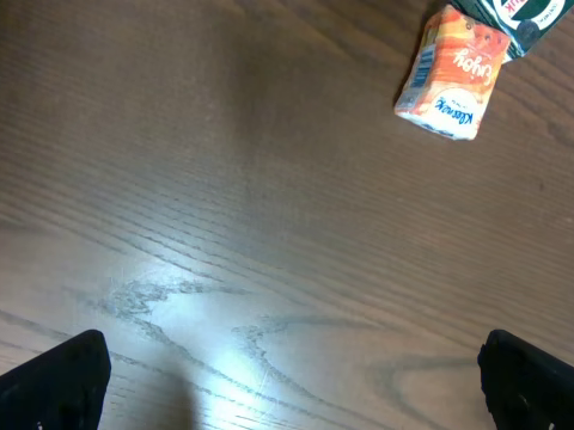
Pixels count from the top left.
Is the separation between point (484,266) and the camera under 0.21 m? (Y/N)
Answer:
N
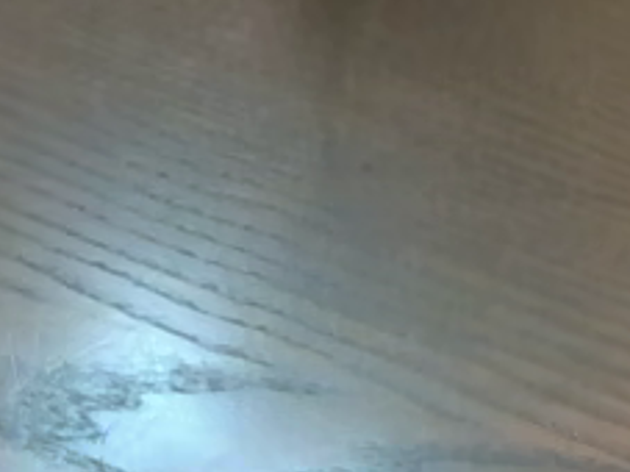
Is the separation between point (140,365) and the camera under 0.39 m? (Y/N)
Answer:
Y
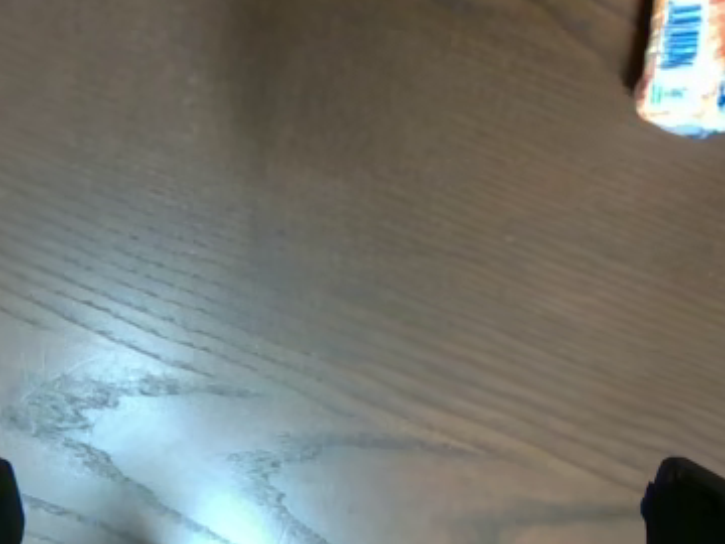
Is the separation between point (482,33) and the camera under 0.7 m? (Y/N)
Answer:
Y
